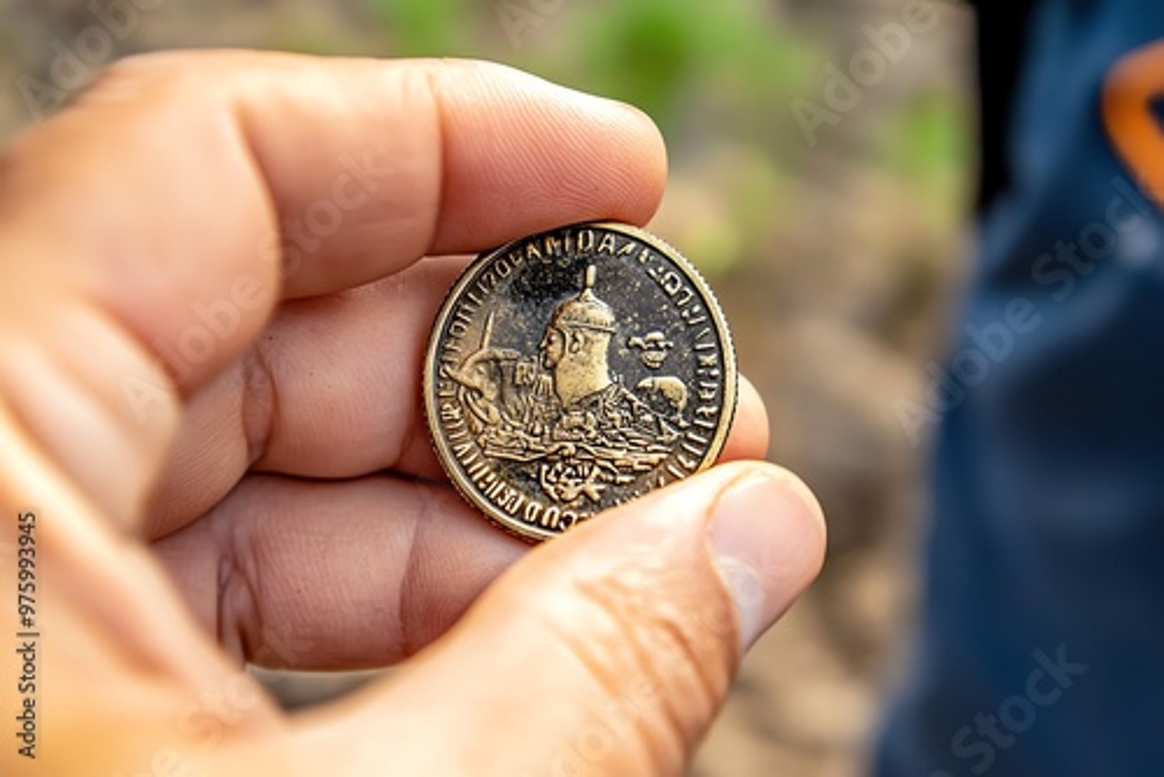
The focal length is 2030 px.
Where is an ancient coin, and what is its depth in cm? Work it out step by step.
Position in the image: (576, 375)
Endpoints: (448, 471), (704, 282)
Span in pixels = √((704 − 448)² + (471 − 282)²) = 318 px
True span ≈ 3.0 cm
Depth = focal length × true span ÷ span in pixels = 2030 × 3.0 ÷ 318 = 19.2 cm
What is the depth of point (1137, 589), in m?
0.202
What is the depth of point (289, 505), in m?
0.195
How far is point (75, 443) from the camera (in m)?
0.154
